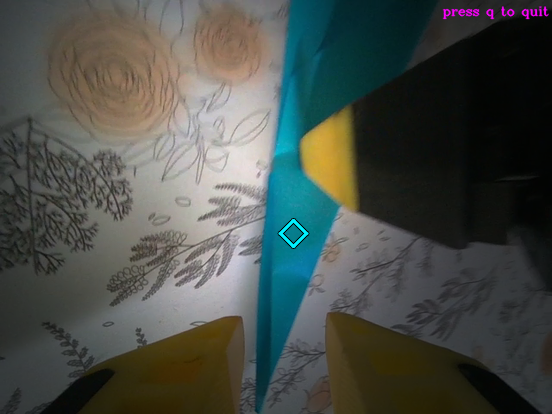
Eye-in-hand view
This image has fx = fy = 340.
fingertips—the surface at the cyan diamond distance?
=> 0.057 meters
